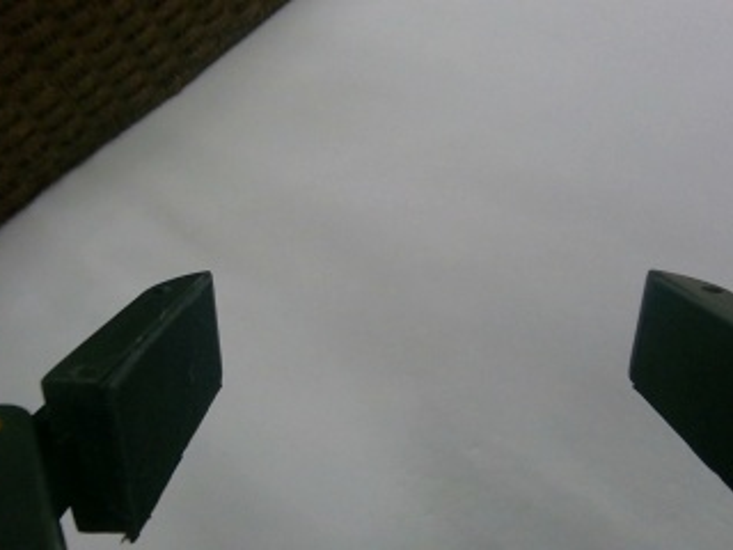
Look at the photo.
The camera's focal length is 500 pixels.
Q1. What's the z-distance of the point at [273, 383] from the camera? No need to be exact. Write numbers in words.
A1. twenty-one centimetres

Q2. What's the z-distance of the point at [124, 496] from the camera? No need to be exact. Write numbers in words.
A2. seven centimetres

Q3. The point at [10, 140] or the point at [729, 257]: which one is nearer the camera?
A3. the point at [729, 257]

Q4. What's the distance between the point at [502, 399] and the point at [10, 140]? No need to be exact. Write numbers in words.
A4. thirty-two centimetres

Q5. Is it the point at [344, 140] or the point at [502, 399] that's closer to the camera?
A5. the point at [502, 399]

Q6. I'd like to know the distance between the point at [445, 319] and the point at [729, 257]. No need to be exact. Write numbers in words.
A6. eleven centimetres

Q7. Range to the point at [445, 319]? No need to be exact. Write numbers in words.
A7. twenty centimetres

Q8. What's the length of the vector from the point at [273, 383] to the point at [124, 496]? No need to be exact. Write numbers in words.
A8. fourteen centimetres

